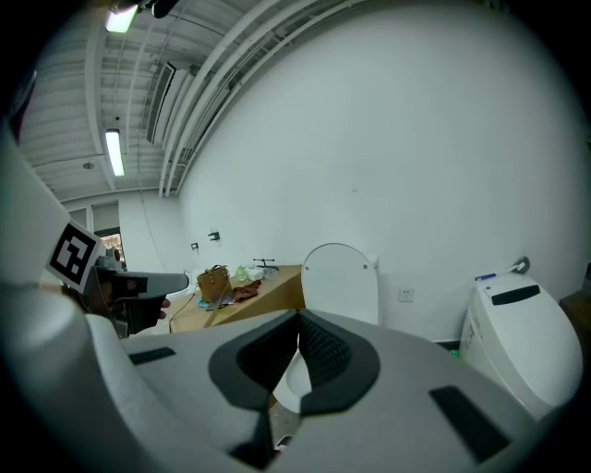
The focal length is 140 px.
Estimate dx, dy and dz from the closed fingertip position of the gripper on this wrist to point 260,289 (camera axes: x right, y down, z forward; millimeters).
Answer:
(-191, 225, 614)

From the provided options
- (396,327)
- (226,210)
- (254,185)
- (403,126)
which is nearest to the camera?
(403,126)

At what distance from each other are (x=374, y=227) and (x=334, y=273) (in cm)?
33.0

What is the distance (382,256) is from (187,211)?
3415mm

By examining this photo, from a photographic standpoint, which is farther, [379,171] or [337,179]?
[337,179]

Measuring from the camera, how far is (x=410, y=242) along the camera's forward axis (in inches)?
22.93

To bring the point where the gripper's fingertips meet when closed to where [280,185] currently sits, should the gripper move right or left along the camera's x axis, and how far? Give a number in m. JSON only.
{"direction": "left", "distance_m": 0.118}

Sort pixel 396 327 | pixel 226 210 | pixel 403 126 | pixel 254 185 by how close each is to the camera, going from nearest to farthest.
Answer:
pixel 403 126, pixel 396 327, pixel 254 185, pixel 226 210

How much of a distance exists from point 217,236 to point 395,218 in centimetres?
194.3

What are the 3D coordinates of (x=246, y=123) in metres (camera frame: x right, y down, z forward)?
(-0.505, -1.137, 1.102)

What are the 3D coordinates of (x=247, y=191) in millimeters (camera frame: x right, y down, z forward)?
(-457, -433, 1215)

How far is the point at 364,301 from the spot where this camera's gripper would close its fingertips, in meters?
0.55

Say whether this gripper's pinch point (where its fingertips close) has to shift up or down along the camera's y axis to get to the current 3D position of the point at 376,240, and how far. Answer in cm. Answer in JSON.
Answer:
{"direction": "up", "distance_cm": 4.1}

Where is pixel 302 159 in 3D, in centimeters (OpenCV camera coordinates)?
(3.4, -52.0, 84.5)

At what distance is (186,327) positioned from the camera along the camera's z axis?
0.41 m

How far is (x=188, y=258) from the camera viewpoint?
10.120ft

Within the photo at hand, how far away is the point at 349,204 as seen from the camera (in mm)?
733

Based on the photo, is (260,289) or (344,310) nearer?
(344,310)

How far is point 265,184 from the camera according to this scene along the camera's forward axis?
3.510ft

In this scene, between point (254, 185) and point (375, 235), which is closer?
point (375, 235)

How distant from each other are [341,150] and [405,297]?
0.90m

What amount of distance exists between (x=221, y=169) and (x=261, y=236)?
41.25 inches

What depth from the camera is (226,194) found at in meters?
1.45

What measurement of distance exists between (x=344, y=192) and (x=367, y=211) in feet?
0.54

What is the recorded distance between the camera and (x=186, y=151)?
1.88 metres

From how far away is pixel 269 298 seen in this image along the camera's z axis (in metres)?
0.64

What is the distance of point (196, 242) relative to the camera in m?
2.43
